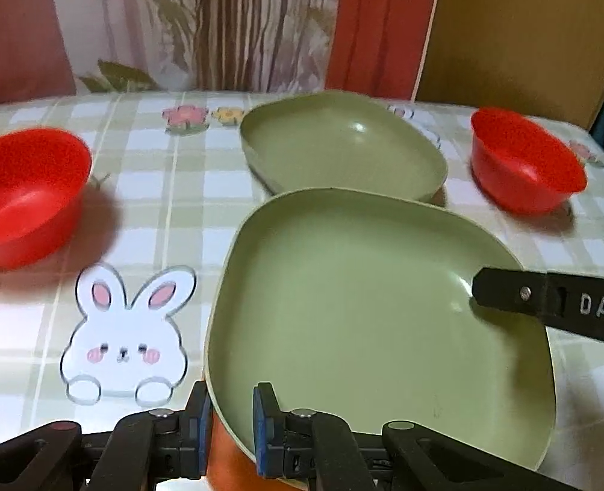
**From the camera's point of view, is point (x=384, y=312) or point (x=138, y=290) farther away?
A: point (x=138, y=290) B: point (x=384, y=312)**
A

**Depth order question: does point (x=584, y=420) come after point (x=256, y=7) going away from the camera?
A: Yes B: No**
B

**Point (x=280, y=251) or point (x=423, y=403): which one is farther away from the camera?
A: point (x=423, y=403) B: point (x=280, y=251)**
B

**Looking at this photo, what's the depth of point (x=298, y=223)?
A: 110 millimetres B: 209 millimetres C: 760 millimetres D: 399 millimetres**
B

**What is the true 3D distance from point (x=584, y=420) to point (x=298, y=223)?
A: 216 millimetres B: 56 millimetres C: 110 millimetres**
A

